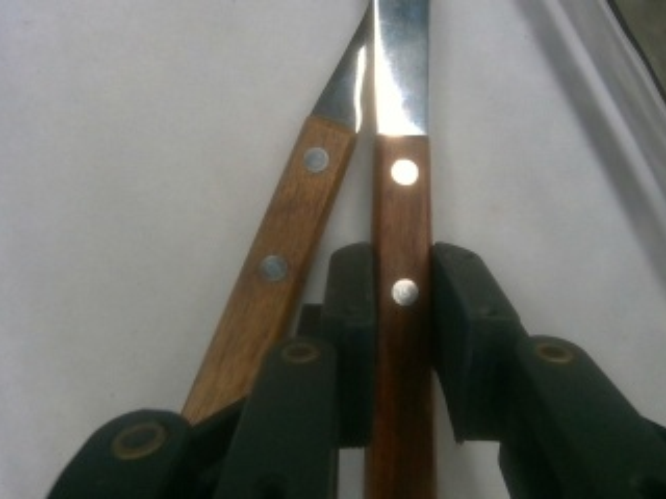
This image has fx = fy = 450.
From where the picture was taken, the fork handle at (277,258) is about 104 mm away.
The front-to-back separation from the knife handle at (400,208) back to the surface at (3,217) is 31 mm.
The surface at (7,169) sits 122 mm from the camera.
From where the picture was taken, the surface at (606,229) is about 112 mm away.
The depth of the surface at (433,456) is 82 mm.
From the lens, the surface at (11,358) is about 114 mm away.
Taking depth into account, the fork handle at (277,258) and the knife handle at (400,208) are 31 mm apart.
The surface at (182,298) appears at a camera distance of 114 mm.
